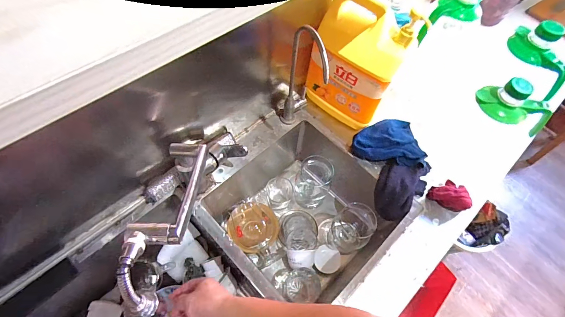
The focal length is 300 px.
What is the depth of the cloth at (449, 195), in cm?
63.7
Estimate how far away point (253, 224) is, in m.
0.700
